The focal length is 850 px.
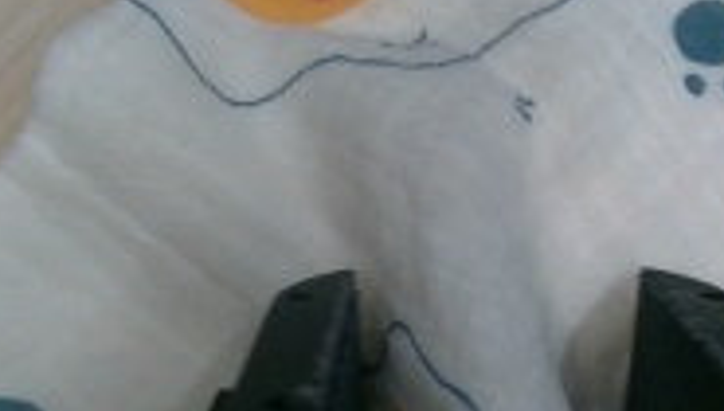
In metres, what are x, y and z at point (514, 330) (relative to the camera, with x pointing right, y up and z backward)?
(0.016, -0.013, -0.085)

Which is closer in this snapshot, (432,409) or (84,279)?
(432,409)

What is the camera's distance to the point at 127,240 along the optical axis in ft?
0.405

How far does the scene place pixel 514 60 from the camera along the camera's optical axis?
0.114m

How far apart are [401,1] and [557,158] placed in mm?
46

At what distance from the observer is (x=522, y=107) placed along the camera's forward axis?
0.345 feet

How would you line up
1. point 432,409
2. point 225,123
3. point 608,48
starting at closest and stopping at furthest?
point 432,409, point 608,48, point 225,123

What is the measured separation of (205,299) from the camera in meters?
0.102

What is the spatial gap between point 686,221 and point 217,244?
0.183 feet

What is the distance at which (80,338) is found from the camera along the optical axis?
119mm

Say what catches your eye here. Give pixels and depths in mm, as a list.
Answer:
- folded white cloth (181,268): 108 mm

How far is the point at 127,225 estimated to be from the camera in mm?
124

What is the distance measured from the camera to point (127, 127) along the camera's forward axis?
0.419ft

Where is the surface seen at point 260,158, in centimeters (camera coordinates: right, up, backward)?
(-1.3, 0.6, -11.5)

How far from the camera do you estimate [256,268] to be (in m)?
0.102

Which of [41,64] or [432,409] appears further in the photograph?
[41,64]

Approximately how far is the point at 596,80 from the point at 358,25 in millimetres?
44
